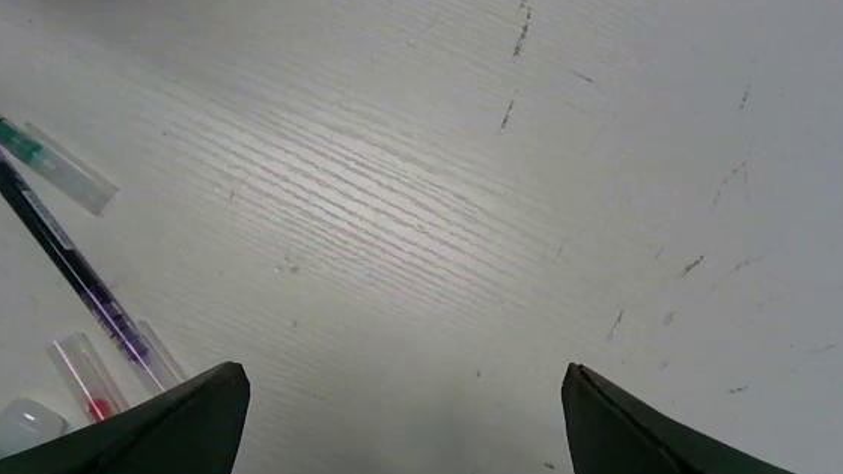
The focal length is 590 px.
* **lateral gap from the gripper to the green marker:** 158mm to the left.
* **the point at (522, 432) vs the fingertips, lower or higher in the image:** Lower.
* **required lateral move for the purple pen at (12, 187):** Left.
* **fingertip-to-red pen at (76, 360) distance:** 171mm.
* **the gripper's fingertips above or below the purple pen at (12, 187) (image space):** Below.
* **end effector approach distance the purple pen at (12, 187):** 109mm.
